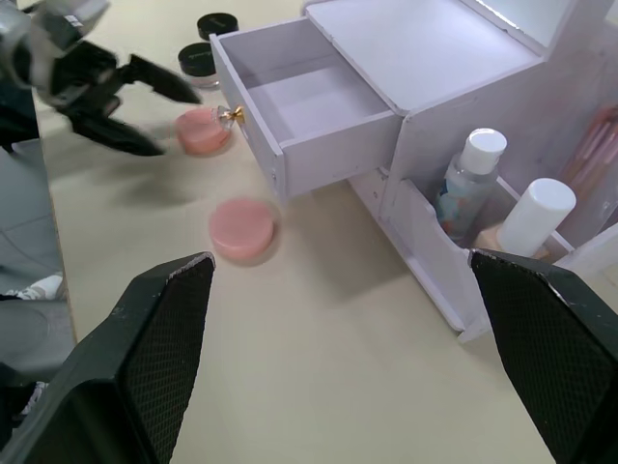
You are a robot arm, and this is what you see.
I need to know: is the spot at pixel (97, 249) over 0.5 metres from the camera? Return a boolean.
False
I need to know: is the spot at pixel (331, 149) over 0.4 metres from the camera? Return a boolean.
False
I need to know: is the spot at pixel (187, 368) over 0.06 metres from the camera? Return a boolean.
True
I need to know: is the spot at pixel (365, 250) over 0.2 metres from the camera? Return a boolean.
True
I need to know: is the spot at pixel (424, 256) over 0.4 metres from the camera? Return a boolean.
False
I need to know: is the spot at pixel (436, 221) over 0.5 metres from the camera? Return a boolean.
False
